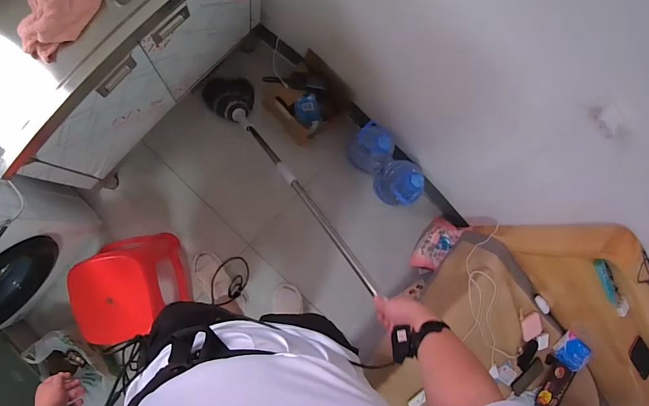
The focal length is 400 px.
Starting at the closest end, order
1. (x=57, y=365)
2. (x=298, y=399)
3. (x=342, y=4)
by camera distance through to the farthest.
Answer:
(x=298, y=399) < (x=342, y=4) < (x=57, y=365)

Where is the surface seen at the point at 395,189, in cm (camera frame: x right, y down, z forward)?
(22.6, -4.3, 125.2)

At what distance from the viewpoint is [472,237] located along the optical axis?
4.364ft

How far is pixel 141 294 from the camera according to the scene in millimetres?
939

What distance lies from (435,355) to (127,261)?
0.80 meters

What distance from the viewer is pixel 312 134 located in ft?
4.34

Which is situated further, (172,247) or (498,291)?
(172,247)

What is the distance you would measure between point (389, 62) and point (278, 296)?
2.773 feet

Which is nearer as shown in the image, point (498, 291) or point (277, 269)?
point (498, 291)

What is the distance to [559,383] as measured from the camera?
3.614ft

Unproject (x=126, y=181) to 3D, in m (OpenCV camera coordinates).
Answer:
(-0.718, -0.081, 1.333)

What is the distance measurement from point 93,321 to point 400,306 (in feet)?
2.60

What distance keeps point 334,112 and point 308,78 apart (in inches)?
5.81

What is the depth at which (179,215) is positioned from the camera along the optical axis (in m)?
1.35

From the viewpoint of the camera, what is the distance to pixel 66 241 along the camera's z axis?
1.08m

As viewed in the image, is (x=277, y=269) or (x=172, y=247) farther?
(x=277, y=269)

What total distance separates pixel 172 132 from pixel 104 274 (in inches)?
24.09

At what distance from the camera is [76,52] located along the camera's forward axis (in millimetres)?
676

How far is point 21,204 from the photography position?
776mm

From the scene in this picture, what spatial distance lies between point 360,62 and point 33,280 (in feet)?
4.05

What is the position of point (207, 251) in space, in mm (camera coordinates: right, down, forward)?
(-412, 172, 1367)

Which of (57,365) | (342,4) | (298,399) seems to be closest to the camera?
(298,399)

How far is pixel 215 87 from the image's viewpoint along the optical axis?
136.0 centimetres
